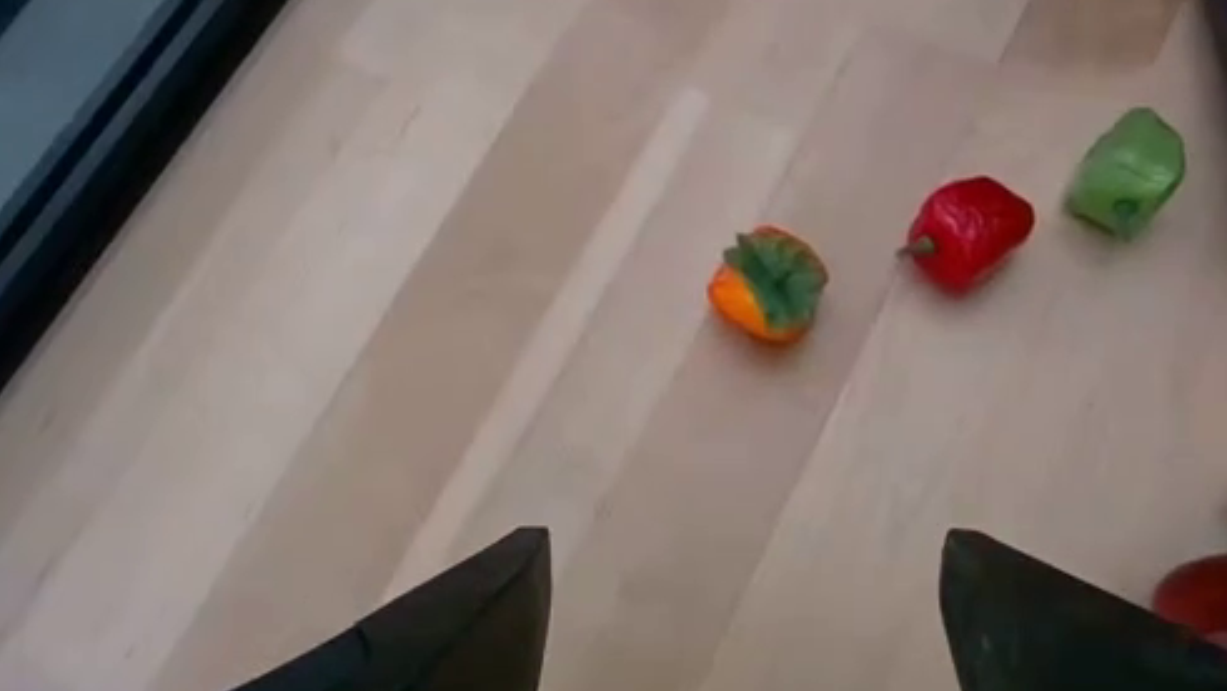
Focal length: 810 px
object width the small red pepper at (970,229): 33 mm
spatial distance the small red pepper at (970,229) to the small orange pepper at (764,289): 63 mm
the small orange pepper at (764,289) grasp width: 30 mm
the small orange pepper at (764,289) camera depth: 231 mm
